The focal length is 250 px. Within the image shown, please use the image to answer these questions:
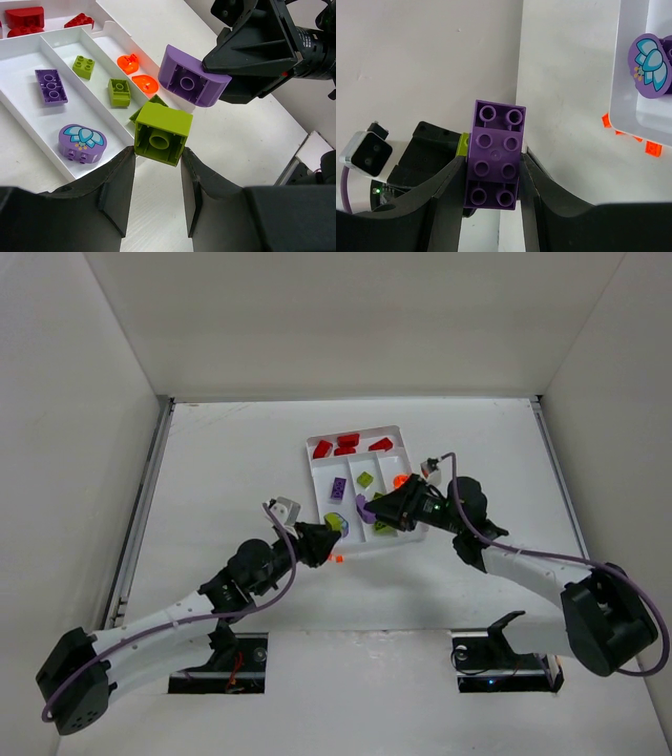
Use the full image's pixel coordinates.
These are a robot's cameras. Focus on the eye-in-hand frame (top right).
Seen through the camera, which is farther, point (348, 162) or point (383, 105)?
point (383, 105)

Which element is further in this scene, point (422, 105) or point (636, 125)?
point (422, 105)

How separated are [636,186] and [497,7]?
60.9cm

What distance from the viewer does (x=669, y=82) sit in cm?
20.2

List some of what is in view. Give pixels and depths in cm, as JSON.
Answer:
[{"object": "purple brick", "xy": [496, 154], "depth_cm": 14.1}]

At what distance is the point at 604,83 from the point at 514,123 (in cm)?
23.9

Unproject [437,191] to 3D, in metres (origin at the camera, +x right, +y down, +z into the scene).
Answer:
(-0.024, 0.024, 0.089)

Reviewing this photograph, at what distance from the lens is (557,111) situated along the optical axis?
47.9cm

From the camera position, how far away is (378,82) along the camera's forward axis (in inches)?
26.45

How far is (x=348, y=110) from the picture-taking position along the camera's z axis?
0.670 meters

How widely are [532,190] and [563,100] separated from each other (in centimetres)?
38.3

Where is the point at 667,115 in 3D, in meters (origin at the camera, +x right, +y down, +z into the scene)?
(0.163, -0.011, 0.242)

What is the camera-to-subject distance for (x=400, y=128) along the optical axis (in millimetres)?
730

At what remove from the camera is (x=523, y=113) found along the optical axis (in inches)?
5.76

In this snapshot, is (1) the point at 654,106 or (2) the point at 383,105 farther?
(2) the point at 383,105

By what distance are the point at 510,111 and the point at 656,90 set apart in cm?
15.0

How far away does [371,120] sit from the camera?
695mm

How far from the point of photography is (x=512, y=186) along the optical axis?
145 mm
